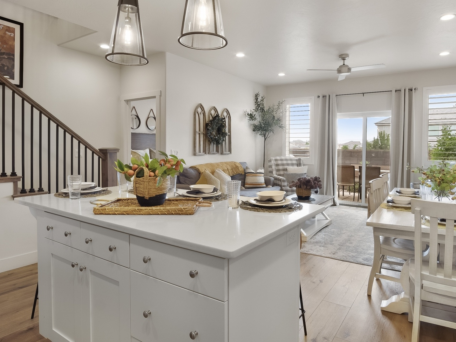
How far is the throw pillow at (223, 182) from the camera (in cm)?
465.6
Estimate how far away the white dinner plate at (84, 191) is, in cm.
217.6
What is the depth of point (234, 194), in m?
1.724
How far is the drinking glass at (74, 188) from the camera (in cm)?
198.6
